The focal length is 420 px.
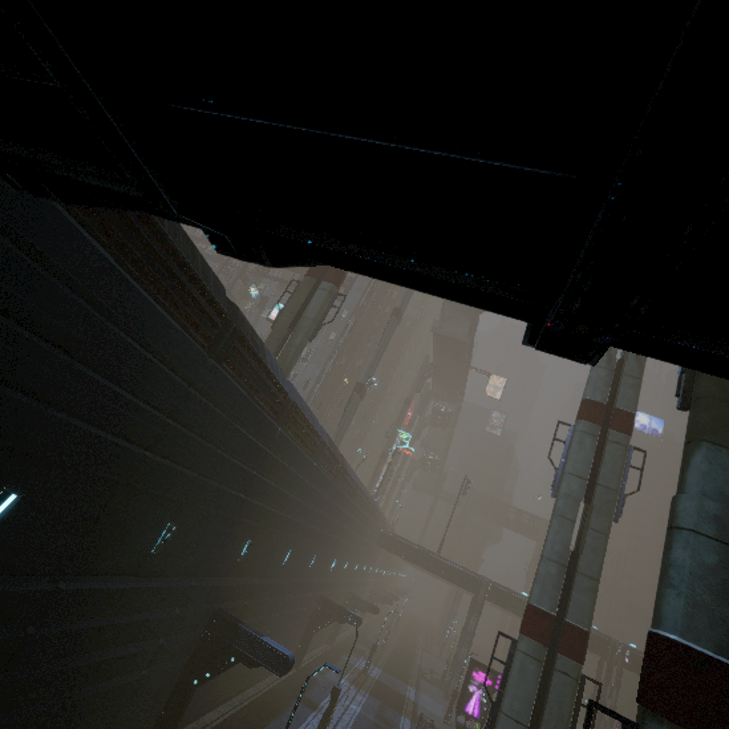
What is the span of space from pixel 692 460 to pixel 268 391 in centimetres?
1295

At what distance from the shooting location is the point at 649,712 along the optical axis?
6584 millimetres

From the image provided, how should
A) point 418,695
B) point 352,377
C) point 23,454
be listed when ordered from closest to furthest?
point 23,454 < point 418,695 < point 352,377

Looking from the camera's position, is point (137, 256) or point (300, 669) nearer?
point (137, 256)

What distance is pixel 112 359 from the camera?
339 inches

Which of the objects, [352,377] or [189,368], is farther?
[352,377]

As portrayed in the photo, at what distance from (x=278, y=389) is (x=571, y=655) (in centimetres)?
1440

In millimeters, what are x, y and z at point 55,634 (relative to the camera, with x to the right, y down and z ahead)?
(-6983, 6072, 9633)

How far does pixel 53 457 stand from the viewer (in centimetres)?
817

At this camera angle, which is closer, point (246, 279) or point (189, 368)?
point (189, 368)

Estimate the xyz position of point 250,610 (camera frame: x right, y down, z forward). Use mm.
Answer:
(-5422, 11617, 20209)

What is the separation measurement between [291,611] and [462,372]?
4615 centimetres

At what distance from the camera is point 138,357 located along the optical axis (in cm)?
922

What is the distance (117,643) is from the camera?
11.8m

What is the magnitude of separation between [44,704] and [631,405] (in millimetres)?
22211

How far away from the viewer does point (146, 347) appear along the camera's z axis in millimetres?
9516

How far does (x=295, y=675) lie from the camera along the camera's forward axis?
29619 mm

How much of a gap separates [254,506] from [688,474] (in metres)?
14.2

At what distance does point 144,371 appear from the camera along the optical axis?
9.48 metres

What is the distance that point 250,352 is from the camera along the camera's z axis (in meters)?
14.0

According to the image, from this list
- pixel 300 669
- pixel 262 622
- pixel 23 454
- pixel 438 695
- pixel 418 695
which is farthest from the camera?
pixel 438 695

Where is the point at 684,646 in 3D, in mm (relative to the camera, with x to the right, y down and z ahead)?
(5025, 4422, 6713)

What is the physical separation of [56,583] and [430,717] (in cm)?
3723
